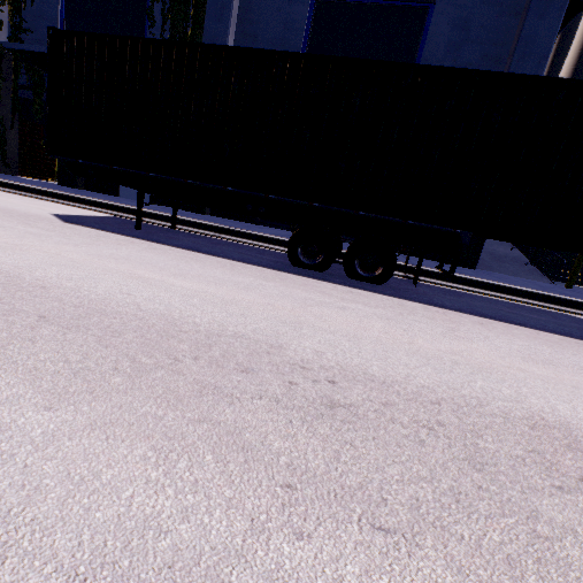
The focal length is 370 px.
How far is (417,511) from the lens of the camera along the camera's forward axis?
1355mm

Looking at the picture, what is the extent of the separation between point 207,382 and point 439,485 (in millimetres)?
1197

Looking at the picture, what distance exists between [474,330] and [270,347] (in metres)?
3.15

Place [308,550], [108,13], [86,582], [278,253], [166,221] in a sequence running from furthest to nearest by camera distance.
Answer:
[108,13]
[166,221]
[278,253]
[308,550]
[86,582]

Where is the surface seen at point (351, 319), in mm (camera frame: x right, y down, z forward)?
(626, 314, 4011)

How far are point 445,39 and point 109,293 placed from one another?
14.0 meters

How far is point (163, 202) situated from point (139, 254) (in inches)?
433

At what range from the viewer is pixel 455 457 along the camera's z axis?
178cm

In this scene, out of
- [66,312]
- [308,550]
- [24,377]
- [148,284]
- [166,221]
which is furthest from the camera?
[166,221]

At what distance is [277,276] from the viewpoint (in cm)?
569

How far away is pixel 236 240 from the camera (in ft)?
31.2

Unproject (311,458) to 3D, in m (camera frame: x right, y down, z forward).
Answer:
(0.08, 0.71, 1.52)

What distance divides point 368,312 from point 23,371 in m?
3.62

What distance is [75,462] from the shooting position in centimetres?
119

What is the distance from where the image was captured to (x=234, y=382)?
79.6 inches

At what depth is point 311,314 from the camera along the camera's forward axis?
152 inches

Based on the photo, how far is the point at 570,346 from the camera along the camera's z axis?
4.95 meters

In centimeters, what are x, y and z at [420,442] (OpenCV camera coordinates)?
(63, 76, 184)

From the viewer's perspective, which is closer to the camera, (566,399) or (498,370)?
(566,399)

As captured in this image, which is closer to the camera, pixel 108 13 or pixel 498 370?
pixel 498 370

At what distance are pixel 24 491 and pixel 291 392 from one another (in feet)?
4.30

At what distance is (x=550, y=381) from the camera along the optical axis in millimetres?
3307

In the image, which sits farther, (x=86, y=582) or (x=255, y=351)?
(x=255, y=351)
